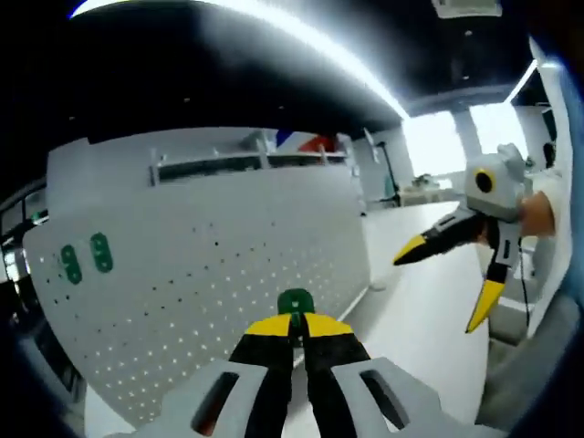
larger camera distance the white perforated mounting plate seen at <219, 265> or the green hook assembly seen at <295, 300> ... the white perforated mounting plate
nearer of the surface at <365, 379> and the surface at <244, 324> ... the surface at <365, 379>
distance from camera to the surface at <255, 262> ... 287mm
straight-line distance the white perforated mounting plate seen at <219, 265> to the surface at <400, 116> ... 5705mm
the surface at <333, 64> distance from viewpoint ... 2010mm
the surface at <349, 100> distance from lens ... 3154mm
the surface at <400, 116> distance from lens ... 4117mm
